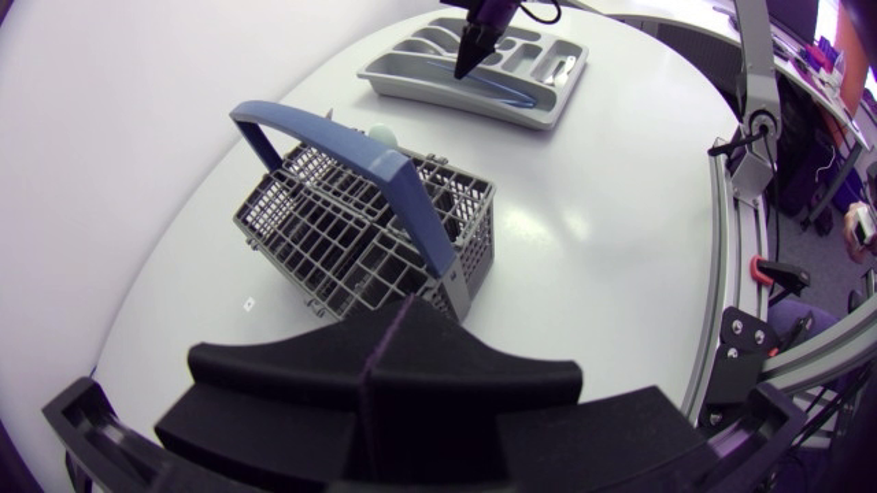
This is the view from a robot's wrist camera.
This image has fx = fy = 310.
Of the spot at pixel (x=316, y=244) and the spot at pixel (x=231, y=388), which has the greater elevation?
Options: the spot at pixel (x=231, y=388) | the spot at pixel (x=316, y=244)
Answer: the spot at pixel (x=231, y=388)
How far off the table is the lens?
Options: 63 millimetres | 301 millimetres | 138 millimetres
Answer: 301 millimetres
